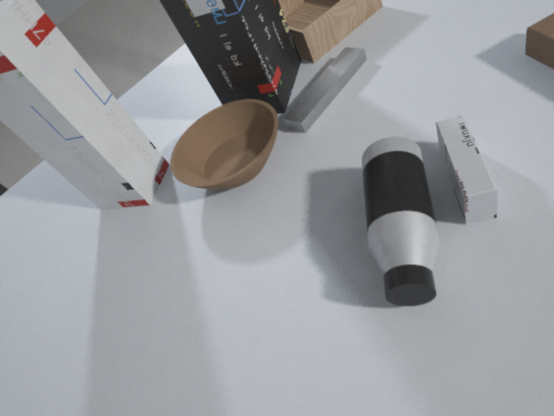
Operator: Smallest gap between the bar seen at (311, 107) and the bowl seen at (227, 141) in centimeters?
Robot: 1.6
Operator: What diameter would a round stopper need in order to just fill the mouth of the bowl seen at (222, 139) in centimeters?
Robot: 10.8
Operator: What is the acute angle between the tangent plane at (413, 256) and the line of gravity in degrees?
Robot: 58
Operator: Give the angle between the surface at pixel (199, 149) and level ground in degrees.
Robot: 52
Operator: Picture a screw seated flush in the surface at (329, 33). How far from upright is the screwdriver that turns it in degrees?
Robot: 90
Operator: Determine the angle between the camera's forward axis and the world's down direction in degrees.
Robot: 45
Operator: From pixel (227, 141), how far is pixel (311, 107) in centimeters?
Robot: 9.6
